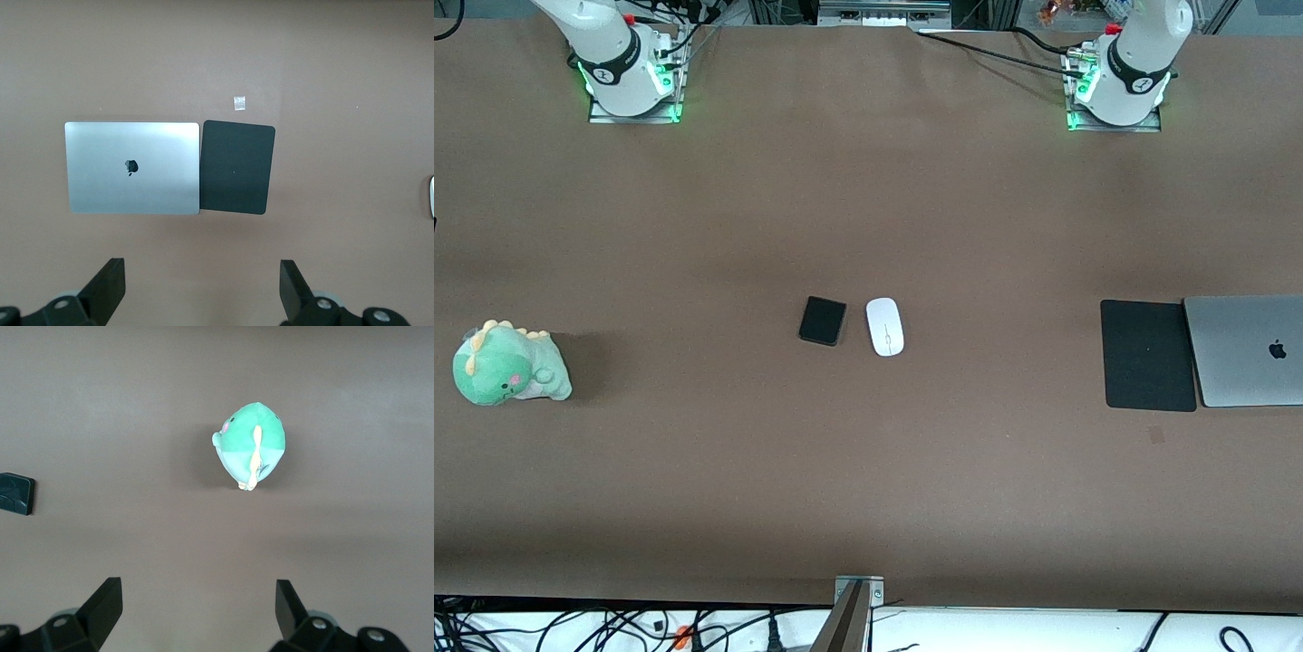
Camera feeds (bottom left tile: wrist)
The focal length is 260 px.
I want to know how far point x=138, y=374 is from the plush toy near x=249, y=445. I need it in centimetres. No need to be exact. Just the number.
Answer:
32
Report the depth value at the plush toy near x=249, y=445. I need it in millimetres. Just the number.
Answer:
387
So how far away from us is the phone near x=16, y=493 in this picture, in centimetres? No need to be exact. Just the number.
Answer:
58
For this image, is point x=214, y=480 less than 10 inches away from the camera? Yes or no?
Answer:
no
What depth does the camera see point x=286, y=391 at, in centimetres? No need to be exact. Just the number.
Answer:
54
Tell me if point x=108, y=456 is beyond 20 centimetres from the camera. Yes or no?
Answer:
yes
